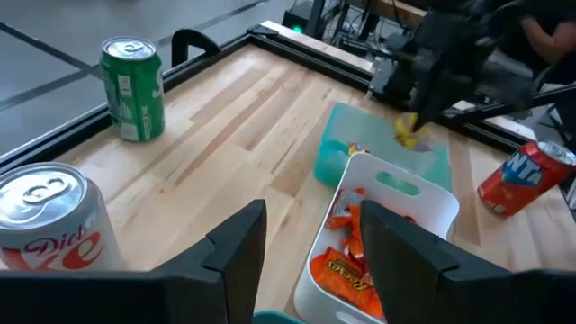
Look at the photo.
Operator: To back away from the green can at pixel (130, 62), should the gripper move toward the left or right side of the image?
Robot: right
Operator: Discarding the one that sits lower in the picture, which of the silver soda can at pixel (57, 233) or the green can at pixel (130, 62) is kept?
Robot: the green can
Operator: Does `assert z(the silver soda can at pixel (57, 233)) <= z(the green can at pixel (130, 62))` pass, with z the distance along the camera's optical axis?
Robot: yes
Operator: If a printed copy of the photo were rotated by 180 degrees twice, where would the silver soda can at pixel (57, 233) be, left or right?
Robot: left
